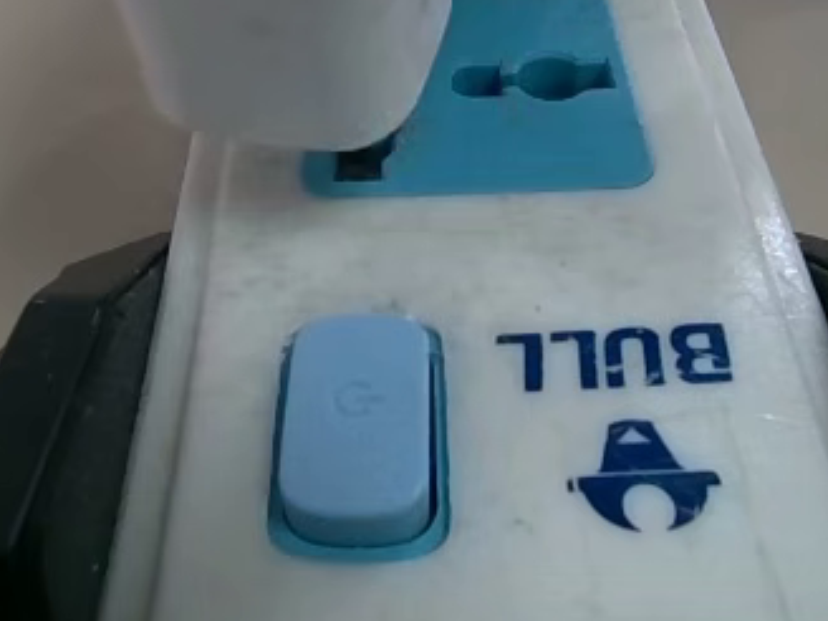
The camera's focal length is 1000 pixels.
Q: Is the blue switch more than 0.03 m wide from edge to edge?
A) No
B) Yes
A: A
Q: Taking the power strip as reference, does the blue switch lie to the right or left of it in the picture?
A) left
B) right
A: A
